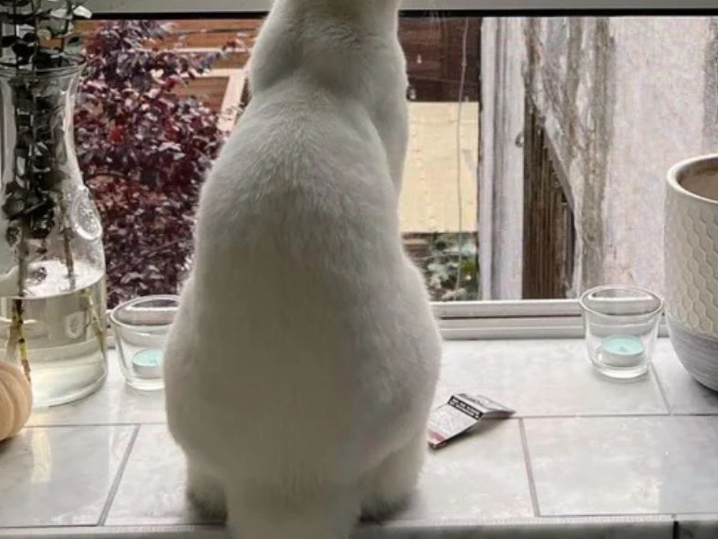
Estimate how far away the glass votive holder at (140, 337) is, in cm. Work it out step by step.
Edges: (156, 295), (138, 390)
Real span ≈ 11.0 cm
Span in the image = √((156 - 138)² + (390 - 295)²) = 97 px
Focal length ≈ 1480 px
Distance from the camera = focal length · real span / span in the image = 1480 · 11.0 / 97 = 167.8 cm
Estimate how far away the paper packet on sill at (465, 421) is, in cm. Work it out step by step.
Edges: (428, 446), (513, 409)
Real span ≈ 10.1 cm
Span in the image = √((513 - 428)² + (446 - 409)²) = 93 px
Distance from the camera = focal length · real span / span in the image = 1480 · 10.1 / 93 = 160.7 cm
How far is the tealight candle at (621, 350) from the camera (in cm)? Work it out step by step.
Edges: (598, 351), (644, 351)
Real span ≈ 5.4 cm
Span in the image = 644 - 598 = 46 px
Distance from the camera = focal length · real span / span in the image = 1480 · 5.4 / 46 = 173.7 cm
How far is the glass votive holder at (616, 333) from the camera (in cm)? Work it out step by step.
Edges: (621, 286), (621, 380)
Real span ≈ 10.9 cm
Span in the image = 380 - 286 = 94 px
Distance from the camera = focal length · real span / span in the image = 1480 · 10.9 / 94 = 171.6 cm
